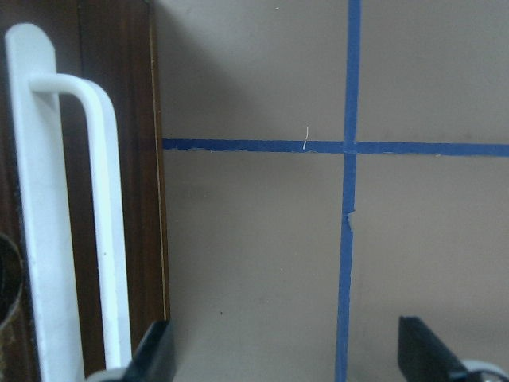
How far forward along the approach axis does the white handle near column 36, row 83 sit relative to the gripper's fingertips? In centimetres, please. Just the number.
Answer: 0.7
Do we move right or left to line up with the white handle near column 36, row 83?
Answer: left
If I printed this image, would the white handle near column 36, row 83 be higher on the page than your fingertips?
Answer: yes
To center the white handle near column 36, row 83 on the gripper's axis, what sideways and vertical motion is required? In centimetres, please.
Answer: 10.7 to the left, then 10.5 up
